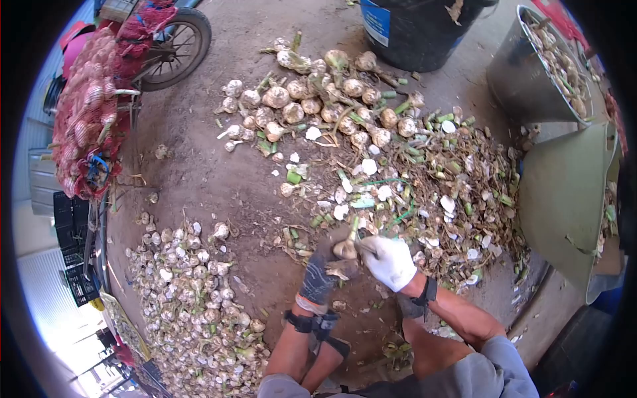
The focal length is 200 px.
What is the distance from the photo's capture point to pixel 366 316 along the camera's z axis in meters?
0.566

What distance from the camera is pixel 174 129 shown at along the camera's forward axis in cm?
63.2

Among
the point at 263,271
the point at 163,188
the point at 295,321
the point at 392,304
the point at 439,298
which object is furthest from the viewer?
the point at 163,188

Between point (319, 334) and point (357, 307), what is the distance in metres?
0.237

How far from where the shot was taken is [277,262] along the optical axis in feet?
1.992

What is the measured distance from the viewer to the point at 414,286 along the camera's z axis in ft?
1.088

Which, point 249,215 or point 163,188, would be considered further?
point 163,188

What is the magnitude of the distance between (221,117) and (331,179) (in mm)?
425

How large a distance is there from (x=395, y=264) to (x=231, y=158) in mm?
552

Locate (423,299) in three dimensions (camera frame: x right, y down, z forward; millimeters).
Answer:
(186, 175, 312)

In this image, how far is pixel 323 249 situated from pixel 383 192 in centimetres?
21.4

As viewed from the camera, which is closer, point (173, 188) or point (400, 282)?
point (400, 282)

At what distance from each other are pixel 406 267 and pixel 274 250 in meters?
0.394

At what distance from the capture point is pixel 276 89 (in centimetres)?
44.4

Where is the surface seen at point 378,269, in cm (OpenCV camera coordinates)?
(10.1, 11.9, 35.1)

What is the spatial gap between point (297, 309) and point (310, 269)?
87mm

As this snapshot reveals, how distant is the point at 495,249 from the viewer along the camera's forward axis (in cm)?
44.2

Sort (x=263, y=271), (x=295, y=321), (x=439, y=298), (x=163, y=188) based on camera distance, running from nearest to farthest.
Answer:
(x=439, y=298) < (x=295, y=321) < (x=263, y=271) < (x=163, y=188)

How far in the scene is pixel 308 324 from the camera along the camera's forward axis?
1.121 ft

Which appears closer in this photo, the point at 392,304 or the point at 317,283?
the point at 317,283

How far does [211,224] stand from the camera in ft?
2.085

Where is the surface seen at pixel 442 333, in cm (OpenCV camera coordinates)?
(40.9, 43.9, 50.1)

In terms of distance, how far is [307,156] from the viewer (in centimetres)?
53.8
